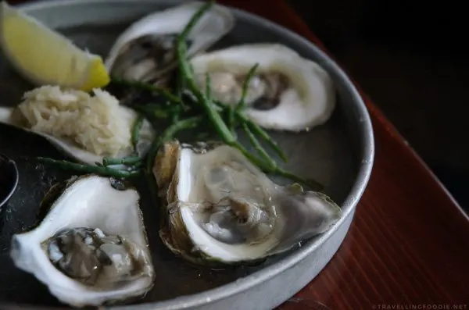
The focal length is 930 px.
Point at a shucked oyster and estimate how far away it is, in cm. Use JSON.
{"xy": [231, 206], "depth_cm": 43.1}
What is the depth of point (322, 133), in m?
0.504
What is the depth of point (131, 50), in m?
0.532
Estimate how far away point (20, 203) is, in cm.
44.7
